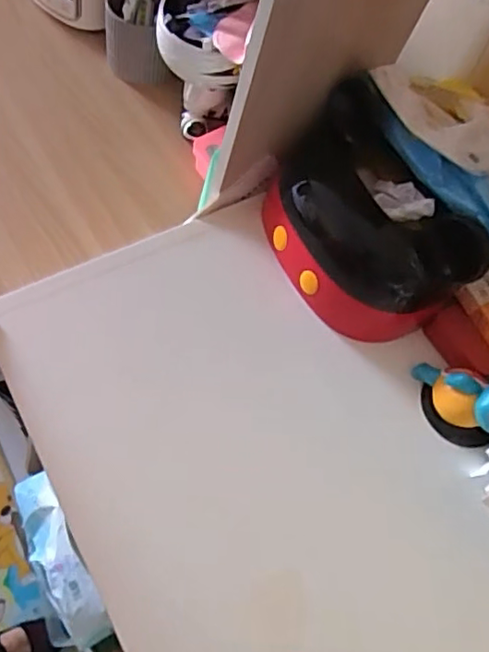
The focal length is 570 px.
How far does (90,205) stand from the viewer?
0.69 meters

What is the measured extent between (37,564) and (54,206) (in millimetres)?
645

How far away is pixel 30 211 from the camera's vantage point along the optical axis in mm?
666

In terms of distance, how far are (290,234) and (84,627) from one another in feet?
2.45

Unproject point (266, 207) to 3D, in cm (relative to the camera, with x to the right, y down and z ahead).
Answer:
(1.2, -12.4, 59.9)

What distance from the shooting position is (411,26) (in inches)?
20.99

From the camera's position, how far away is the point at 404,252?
53.4 cm

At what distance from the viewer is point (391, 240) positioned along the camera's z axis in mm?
541

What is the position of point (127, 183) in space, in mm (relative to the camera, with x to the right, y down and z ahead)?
(-159, -184, 715)

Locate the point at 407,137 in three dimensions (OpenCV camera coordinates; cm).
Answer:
(12.9, -16.3, 52.5)

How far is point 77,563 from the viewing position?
0.93 meters

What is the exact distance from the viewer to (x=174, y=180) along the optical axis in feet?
2.37

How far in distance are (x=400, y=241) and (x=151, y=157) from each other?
355 millimetres

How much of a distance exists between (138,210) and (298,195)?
0.21 meters

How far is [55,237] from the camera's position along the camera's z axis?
66.0cm

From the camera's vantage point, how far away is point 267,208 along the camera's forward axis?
1.954 feet
